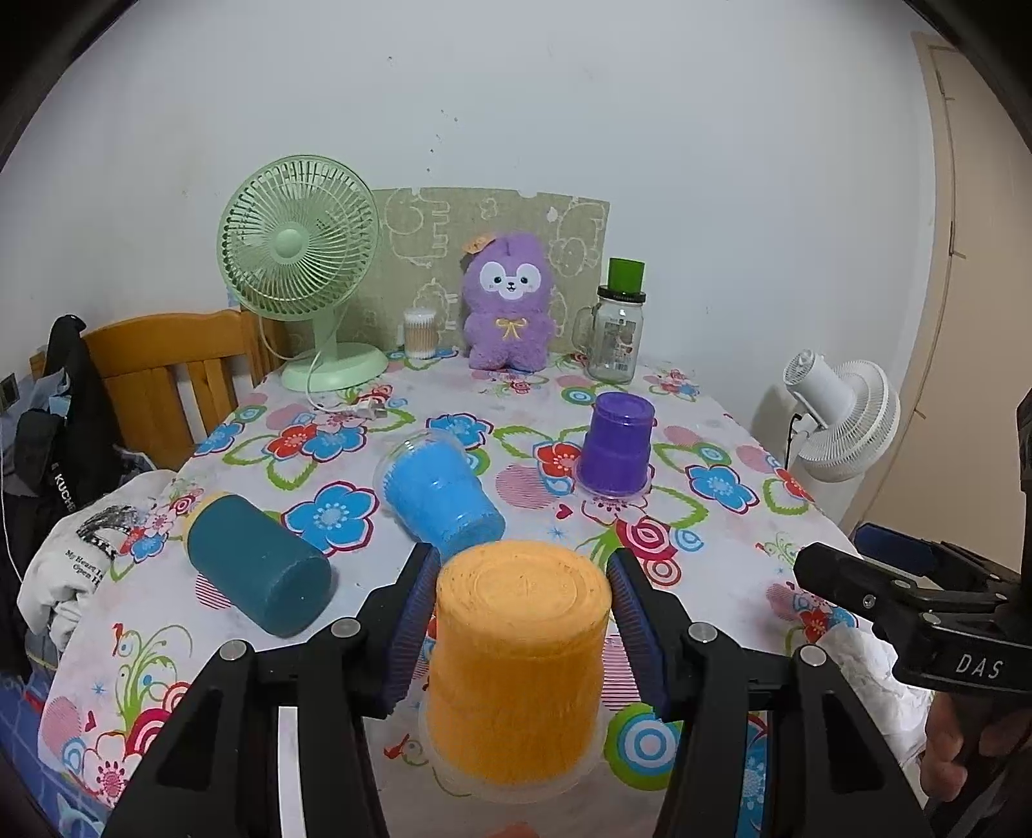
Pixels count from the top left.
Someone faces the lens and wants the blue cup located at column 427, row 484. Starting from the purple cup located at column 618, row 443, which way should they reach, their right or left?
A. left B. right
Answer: B
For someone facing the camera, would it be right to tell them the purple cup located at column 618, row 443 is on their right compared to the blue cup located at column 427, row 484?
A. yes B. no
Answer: B
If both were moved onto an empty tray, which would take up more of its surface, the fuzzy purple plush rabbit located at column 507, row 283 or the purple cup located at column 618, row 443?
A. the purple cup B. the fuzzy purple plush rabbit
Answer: B
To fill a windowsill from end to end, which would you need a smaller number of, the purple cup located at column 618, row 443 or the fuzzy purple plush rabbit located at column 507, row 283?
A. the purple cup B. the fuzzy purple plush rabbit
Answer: B
